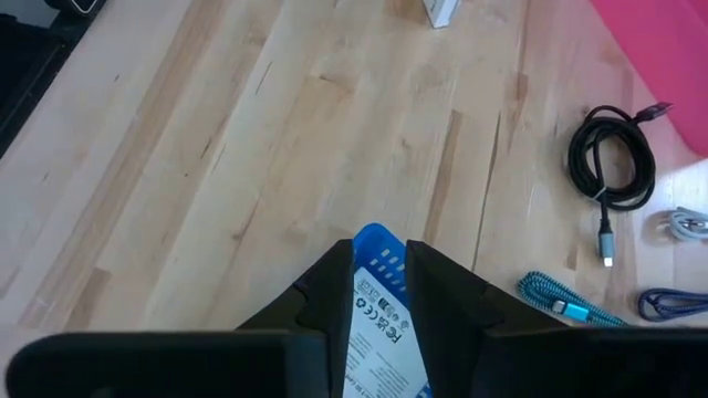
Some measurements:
### With the gripper camera fixed, should the pink bin at (x=657, y=27) be shifted right or left to centre it horizontally?
left

### Which horizontal direction in the frame leads the white box at (x=438, y=20) to the pink bin at (x=657, y=27)?
right

### Determine whether a 150mm forward translation of the gripper leaves the fingertips short of the point level with the pink bin at (x=657, y=27). True or false?
true

### Does pushing the gripper 600mm ahead make its fingertips undershoot the white box at (x=438, y=20)? True or false?
false

